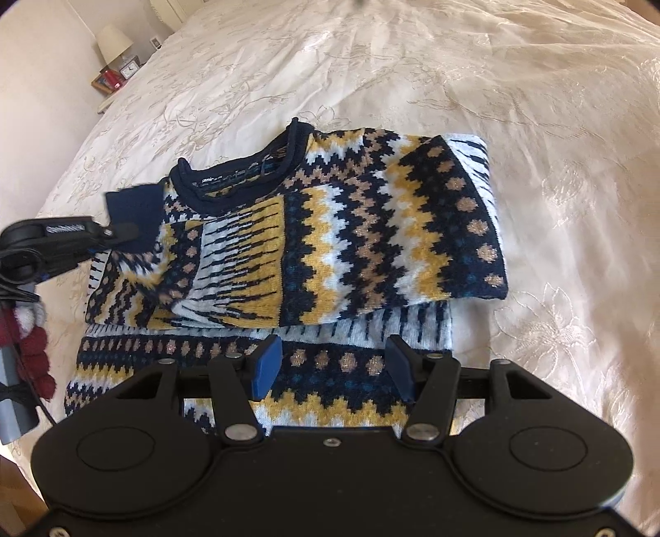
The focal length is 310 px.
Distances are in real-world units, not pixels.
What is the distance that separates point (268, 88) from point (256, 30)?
0.416 m

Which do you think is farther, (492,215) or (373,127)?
(373,127)

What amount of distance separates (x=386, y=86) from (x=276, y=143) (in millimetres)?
136

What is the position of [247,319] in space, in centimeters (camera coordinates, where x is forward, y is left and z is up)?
(20.4, 6.0, -3.2)

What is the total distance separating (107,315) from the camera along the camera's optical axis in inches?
10.46

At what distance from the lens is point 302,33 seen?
462 millimetres

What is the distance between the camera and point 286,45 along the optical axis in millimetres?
451

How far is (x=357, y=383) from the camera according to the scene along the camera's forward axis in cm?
17.2

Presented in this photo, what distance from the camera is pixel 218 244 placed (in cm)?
25.0

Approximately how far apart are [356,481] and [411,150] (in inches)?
9.85

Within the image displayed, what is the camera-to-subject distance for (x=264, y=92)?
367mm

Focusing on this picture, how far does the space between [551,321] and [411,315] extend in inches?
3.60

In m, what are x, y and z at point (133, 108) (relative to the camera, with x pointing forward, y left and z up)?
(0.583, 0.516, 0.423)

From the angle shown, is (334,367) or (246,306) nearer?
(334,367)

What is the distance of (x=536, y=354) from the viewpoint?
14.6 cm

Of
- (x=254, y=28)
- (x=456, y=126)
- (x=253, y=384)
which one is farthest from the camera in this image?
(x=254, y=28)

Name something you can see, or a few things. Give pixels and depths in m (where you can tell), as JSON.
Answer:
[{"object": "nightstand", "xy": [109, 101]}, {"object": "lamp", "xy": [114, 43]}, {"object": "collar", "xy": [243, 174], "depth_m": 0.300}, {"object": "bed", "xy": [536, 124], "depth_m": 0.197}, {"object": "cuff", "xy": [134, 211]}, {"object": "sweater", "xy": [330, 231], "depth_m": 0.218}]

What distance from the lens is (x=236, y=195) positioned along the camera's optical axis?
293mm
